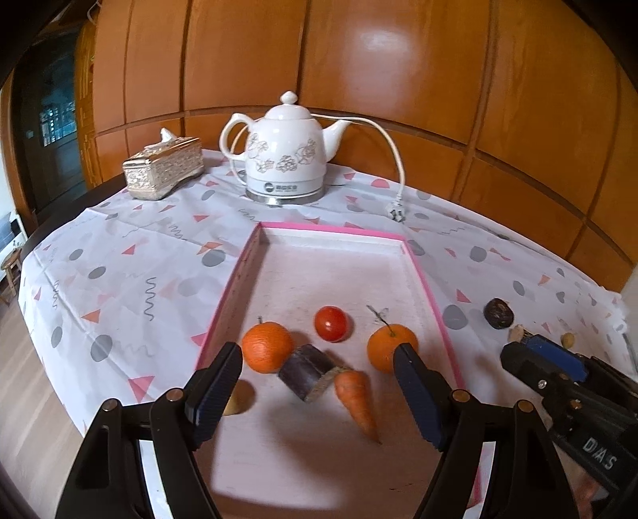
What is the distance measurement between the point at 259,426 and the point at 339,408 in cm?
5.9

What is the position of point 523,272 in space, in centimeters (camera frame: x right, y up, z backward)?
(38.3, 1.0, -33.3)

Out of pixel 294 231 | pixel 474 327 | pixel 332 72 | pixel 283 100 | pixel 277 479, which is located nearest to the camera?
pixel 277 479

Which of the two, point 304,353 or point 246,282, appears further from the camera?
point 246,282

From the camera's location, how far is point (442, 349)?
7.20 inches

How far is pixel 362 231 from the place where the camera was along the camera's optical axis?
0.992 ft

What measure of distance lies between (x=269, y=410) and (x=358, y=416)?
0.06m

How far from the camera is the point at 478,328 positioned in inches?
9.26

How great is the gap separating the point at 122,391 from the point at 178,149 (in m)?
0.48

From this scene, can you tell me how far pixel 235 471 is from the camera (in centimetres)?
11.5

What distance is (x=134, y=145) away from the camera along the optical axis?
0.65m

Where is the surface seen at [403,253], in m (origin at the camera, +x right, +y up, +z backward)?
(0.108, 0.030, -0.290)

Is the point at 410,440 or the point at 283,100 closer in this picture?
the point at 410,440

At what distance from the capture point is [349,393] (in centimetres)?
15.3

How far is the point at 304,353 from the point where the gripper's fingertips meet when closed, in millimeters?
29

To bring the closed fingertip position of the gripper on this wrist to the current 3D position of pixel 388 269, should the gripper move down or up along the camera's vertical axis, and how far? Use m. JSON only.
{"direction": "up", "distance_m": 0.045}

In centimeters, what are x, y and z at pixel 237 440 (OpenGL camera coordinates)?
(-5.3, -10.9, -13.3)

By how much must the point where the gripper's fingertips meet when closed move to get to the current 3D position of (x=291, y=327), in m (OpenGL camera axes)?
(-0.022, -0.009, -0.081)

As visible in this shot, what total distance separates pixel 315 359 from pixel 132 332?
0.18m

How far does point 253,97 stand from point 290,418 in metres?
0.63

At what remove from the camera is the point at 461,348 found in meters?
0.20

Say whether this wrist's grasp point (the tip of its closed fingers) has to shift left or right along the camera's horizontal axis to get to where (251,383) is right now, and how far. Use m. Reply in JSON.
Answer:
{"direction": "left", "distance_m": 0.048}

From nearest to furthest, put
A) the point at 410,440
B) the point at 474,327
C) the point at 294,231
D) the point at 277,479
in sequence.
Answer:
1. the point at 277,479
2. the point at 410,440
3. the point at 474,327
4. the point at 294,231

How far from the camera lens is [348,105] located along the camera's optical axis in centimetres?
41.7

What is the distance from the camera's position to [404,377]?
0.10m

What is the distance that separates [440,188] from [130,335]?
0.58m

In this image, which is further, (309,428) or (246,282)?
(246,282)
